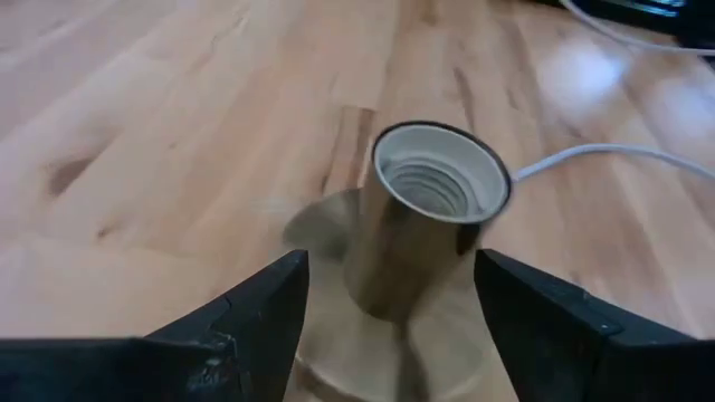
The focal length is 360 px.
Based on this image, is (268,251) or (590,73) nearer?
(268,251)

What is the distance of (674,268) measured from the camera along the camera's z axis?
0.202 meters

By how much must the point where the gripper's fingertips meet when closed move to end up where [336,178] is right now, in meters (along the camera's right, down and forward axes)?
(-0.023, -0.034, 0.091)

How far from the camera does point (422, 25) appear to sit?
0.352 m

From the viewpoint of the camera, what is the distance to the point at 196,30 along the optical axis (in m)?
0.274

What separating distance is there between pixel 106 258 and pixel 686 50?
23.89 inches

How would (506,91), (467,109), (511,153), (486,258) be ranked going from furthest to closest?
(506,91) → (467,109) → (511,153) → (486,258)

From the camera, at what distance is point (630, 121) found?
0.302 meters

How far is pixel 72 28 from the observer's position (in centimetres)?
24.9

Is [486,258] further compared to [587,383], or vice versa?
[486,258]

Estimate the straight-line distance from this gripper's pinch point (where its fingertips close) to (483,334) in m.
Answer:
0.063

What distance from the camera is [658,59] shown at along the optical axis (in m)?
0.404

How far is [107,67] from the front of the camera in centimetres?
22.8

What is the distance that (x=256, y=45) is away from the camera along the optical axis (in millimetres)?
276

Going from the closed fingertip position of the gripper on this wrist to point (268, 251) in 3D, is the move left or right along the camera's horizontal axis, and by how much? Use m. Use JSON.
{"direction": "left", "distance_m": 0.052}

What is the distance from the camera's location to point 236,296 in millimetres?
75

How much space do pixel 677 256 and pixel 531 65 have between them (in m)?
0.207

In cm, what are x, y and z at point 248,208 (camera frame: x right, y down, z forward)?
(-5.5, 0.2, 17.7)

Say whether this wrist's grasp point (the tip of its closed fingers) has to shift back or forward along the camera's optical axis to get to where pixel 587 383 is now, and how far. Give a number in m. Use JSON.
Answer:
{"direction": "back", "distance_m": 0.048}

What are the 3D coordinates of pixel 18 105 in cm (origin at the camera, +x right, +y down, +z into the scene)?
(-18.5, -5.4, 19.4)

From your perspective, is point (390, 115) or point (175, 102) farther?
point (390, 115)

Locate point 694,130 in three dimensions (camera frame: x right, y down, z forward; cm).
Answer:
(29.0, -6.5, 31.1)

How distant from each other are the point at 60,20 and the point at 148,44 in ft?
0.207

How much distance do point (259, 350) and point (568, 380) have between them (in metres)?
0.059

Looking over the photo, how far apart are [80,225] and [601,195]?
28.8 centimetres

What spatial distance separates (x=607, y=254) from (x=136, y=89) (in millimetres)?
292

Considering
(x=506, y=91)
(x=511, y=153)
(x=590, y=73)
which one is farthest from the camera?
(x=590, y=73)
